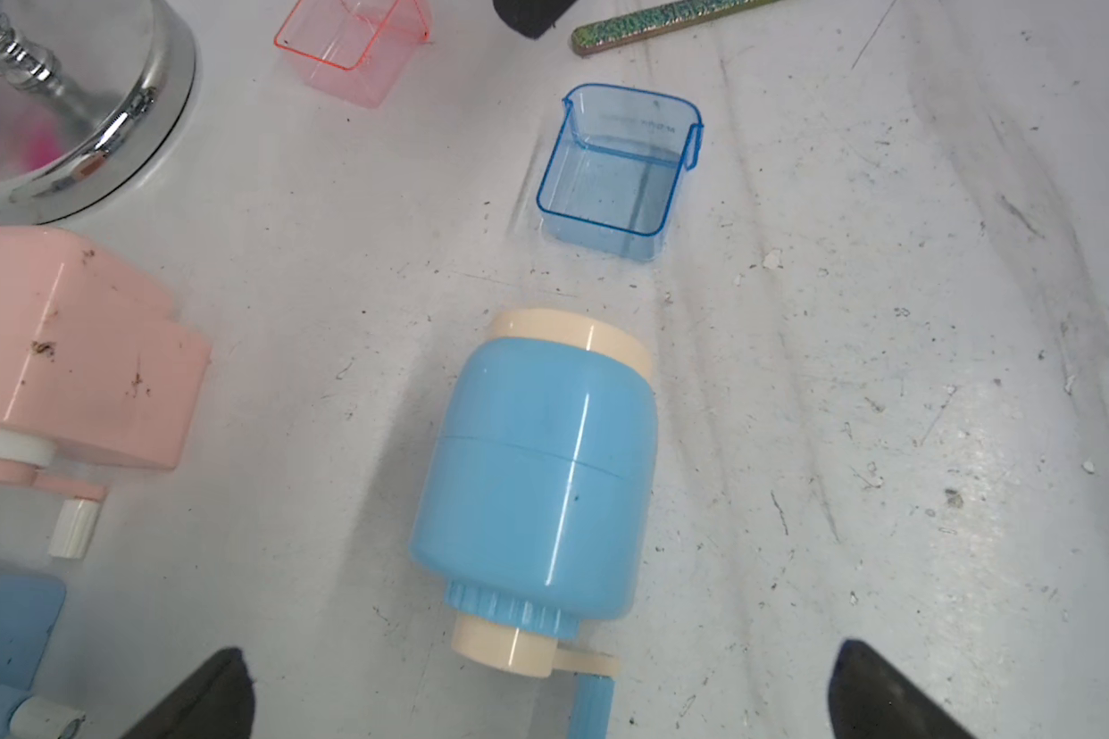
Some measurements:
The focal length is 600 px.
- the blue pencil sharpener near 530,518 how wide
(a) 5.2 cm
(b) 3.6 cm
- (a)
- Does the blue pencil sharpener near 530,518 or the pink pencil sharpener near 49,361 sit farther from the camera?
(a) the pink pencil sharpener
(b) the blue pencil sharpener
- (a)
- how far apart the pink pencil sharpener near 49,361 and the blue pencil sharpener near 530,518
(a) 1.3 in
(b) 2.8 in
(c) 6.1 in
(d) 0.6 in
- (c)
